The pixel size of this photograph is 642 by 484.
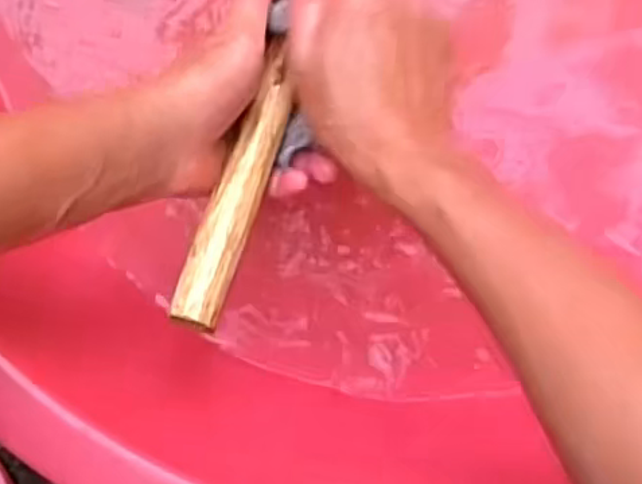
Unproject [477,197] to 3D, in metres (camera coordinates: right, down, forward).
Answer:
(0.066, -0.019, 0.350)

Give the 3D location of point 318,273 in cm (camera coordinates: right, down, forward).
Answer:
(-0.2, 1.8, 50.3)

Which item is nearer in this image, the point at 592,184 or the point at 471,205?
the point at 471,205

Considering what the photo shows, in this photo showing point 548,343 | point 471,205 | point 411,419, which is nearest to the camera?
point 548,343

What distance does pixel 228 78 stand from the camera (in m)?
0.377

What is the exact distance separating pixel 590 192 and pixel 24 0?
14.41 inches

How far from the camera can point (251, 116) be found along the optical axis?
0.418 m

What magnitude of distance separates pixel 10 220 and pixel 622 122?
0.358 meters

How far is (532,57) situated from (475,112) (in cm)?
4.6

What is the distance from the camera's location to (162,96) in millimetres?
357

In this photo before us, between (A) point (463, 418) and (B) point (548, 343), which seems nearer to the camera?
(B) point (548, 343)

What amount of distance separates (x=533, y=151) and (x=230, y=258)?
21.0cm

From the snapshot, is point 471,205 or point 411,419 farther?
point 411,419

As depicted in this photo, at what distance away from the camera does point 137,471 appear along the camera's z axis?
1.180ft

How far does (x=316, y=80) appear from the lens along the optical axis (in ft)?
1.264

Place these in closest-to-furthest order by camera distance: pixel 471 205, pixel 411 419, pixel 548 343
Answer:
pixel 548 343
pixel 471 205
pixel 411 419

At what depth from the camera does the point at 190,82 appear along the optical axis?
0.367 meters

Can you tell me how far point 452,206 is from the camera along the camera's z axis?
1.128 feet

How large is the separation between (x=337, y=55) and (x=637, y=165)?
220mm

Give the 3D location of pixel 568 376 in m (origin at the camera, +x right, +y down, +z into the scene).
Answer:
(0.086, 0.046, 0.292)

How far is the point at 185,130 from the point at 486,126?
0.212 meters

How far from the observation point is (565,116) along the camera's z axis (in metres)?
0.494

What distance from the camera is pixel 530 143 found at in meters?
0.499
